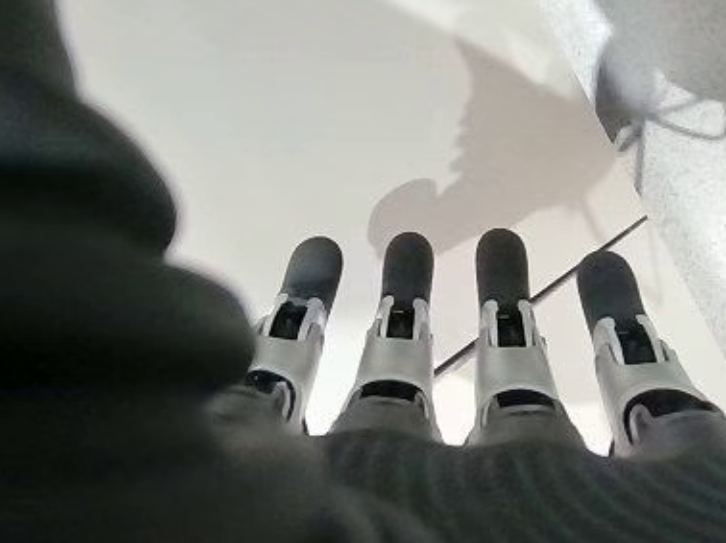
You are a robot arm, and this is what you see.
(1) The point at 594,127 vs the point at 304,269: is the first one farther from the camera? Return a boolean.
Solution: true
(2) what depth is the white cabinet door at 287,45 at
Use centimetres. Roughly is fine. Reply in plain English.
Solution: The white cabinet door at 287,45 lies at roughly 20 centimetres from the camera.
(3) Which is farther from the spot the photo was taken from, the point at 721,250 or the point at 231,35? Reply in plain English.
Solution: In terms of distance to the camera, between the point at 721,250 and the point at 231,35 the larger belongs to the point at 721,250.
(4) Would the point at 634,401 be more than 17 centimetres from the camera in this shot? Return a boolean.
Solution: false
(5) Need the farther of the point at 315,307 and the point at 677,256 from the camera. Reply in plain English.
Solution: Between the point at 315,307 and the point at 677,256, the one lying at greater depth is the point at 677,256.
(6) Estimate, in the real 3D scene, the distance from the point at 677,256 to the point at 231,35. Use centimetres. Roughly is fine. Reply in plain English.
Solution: Taking depth into account, the point at 677,256 and the point at 231,35 are 50 centimetres apart.
